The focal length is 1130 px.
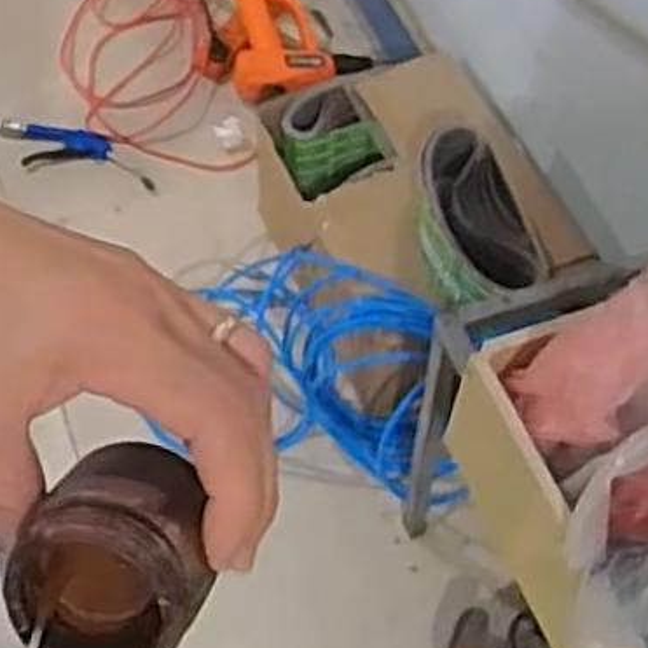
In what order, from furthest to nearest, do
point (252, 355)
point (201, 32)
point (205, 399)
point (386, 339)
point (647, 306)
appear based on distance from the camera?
point (201, 32), point (386, 339), point (647, 306), point (252, 355), point (205, 399)

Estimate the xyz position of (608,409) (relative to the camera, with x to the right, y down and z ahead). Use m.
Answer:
(0.188, 0.057, 0.766)

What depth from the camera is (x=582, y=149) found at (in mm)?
1431

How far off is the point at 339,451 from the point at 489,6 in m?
0.615

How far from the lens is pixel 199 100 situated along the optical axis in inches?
70.08

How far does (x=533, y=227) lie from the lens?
1.332 meters

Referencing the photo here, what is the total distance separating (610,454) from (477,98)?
870 millimetres

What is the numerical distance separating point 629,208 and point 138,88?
843 millimetres

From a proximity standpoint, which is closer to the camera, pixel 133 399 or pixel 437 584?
pixel 133 399

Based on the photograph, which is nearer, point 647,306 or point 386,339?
point 647,306

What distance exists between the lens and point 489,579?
1.375 m

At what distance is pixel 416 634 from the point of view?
1.339 metres

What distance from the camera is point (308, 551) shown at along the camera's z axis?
1.412 m

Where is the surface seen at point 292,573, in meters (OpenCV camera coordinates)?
(-0.040, 0.311, 1.403)

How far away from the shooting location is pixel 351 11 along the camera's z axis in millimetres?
1893

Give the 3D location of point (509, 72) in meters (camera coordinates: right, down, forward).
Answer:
(0.243, -0.332, 1.515)

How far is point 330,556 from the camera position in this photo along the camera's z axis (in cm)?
140.5

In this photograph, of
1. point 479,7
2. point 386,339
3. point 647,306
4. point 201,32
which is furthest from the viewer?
point 201,32

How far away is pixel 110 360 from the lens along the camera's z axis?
0.320m

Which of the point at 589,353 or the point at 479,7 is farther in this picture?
the point at 479,7

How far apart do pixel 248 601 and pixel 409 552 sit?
0.209m

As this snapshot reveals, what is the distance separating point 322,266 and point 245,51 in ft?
1.738
